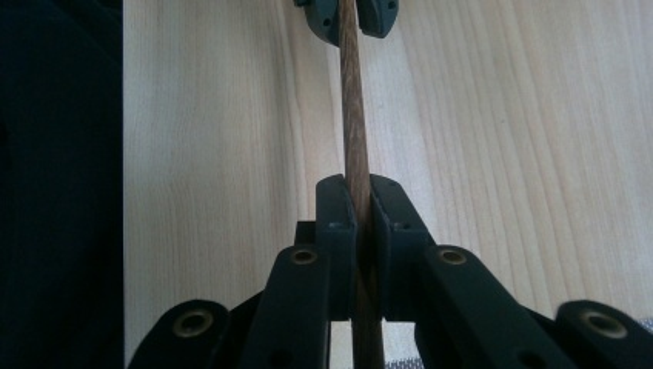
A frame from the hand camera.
Q1. Which is further into the scene, the surface at [173, 114] or the surface at [385, 237]?
A1. The surface at [173, 114] lies farther out.

Q2. Depth reading at the surface at [622, 252]?
A2. The surface at [622, 252] sits about 0.182 m away.

Q3. Let me check the distance from the surface at [28, 65] to the surface at [73, 148].
A3. Roughly 0.055 m.

